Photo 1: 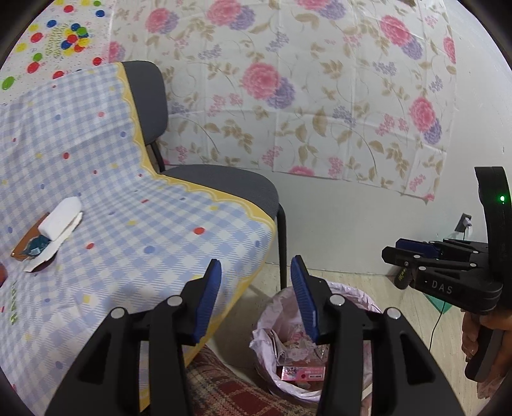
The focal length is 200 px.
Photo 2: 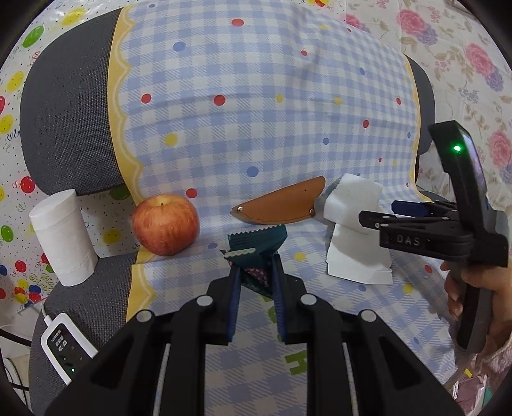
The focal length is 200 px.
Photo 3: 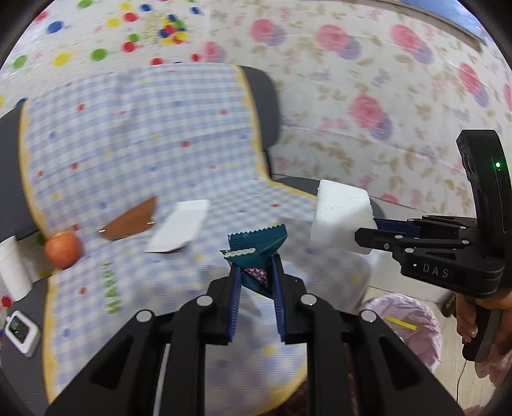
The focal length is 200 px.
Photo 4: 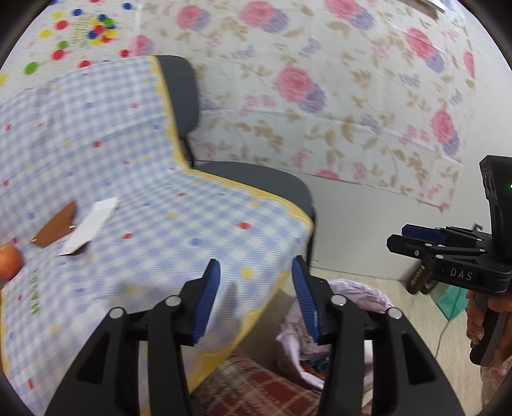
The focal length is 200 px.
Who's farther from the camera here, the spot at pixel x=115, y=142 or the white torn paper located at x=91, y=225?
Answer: spot at pixel x=115, y=142
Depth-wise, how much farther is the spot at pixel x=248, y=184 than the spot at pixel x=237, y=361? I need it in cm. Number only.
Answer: 14.7
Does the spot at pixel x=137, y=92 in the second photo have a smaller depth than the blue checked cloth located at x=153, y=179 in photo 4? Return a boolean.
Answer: true
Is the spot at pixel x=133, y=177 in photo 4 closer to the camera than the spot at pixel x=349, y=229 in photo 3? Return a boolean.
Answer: false
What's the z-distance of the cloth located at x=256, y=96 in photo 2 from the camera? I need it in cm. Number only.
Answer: 19.8
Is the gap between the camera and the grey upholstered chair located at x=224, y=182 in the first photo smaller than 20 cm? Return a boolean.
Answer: false
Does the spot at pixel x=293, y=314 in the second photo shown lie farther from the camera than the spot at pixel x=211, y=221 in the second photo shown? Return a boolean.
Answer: false
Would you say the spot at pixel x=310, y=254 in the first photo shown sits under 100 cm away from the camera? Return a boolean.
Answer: true
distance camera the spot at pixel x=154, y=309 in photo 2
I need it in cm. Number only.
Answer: 16.0
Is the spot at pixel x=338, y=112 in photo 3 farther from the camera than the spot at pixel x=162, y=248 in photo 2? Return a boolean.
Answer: true
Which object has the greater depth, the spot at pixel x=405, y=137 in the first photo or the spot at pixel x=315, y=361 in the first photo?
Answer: spot at pixel x=405, y=137 in the first photo
